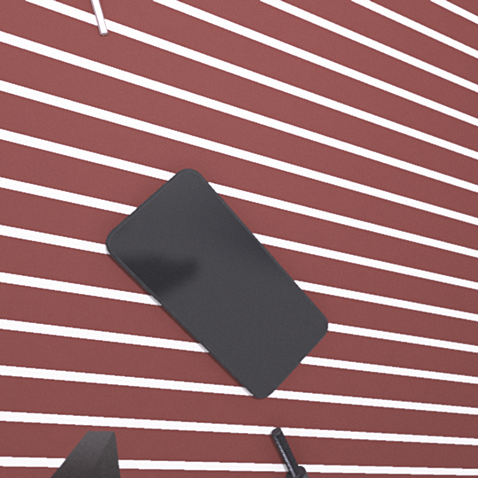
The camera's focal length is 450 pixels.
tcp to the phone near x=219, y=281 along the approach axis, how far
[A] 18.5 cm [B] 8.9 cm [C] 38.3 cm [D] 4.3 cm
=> A
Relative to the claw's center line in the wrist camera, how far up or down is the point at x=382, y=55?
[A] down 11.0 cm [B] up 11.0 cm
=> B
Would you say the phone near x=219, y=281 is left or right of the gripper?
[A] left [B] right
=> A
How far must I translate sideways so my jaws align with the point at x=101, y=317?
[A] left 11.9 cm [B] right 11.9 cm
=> A
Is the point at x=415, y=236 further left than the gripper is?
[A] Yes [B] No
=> B
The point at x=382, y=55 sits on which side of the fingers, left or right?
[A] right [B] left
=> A
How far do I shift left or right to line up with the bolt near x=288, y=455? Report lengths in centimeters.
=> Left 0.2 cm.
